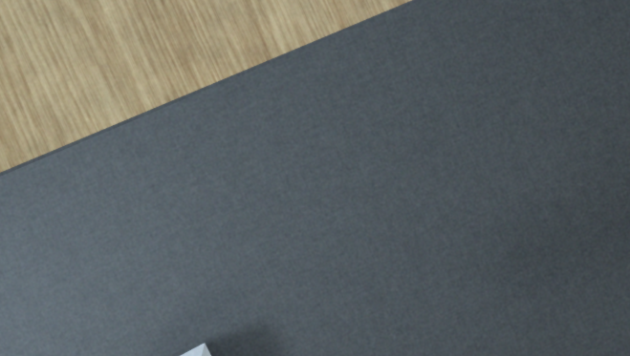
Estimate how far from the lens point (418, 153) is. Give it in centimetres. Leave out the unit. 22.1
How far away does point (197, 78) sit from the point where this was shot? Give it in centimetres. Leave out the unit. 90.2
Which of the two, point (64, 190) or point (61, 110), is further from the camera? point (61, 110)
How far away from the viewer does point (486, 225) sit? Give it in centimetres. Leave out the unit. 22.3
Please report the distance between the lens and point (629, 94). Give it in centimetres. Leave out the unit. 23.7
